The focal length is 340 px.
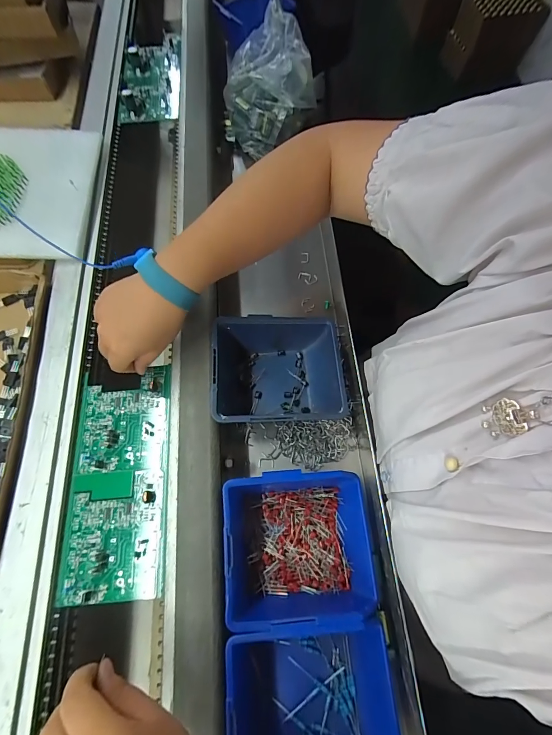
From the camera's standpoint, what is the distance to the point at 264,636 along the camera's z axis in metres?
0.274

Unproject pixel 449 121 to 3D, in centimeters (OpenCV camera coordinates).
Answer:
(11.5, -16.4, 22.6)

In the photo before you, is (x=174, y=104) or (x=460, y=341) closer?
(x=460, y=341)

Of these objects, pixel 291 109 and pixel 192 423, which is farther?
pixel 291 109

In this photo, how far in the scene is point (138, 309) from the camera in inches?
12.12

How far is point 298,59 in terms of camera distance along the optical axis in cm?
46.2

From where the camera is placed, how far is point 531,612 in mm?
178

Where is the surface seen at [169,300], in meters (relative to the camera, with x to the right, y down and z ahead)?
(-0.096, -0.060, 0.307)

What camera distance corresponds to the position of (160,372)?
1.238 feet

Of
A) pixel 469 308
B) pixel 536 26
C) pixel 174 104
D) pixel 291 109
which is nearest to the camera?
pixel 469 308

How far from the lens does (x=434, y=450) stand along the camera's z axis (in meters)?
0.254

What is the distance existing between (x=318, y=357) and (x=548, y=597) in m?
0.280

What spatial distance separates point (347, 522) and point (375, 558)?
4.4cm

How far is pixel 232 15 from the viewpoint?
602mm

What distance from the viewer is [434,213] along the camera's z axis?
24.1 centimetres

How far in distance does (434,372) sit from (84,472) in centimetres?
33.6

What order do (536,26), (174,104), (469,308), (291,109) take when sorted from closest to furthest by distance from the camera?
(469,308) < (291,109) < (174,104) < (536,26)

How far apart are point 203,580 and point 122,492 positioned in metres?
0.114

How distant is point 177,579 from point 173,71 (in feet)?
2.431

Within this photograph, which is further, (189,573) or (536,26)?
(536,26)

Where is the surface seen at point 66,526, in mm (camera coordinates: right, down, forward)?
(-198, 151, 322)

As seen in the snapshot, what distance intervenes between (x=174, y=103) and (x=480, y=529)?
0.693 meters

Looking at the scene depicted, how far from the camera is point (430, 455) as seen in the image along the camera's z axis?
10.07 inches
